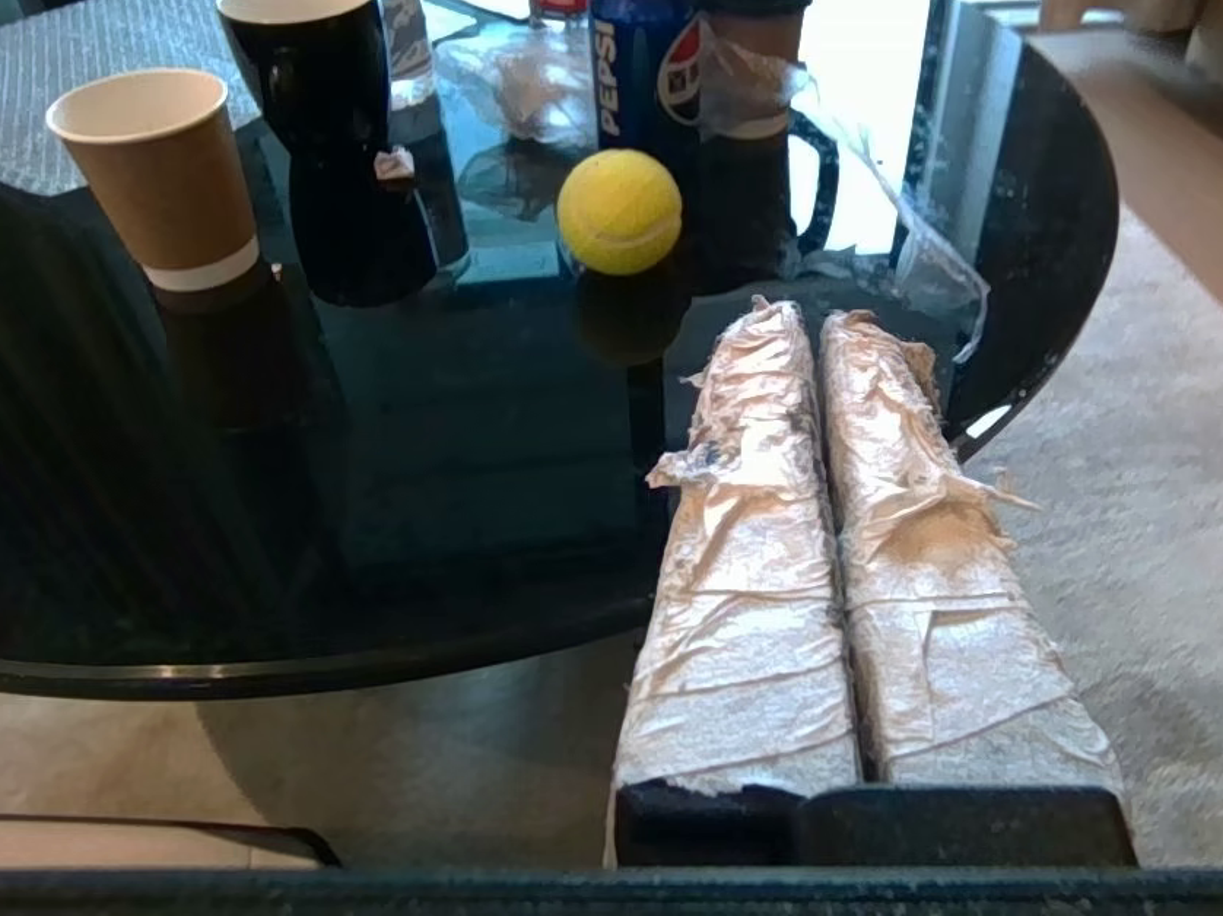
[INFO] required jaw opening for the tennis ball at <619, 196>: 64 mm.
[INFO] the brown paper cup at <139, 123> max extent: 113 mm.
[INFO] distance from the tennis ball at <619, 196> to the Pepsi can at <645, 28>: 120 mm.
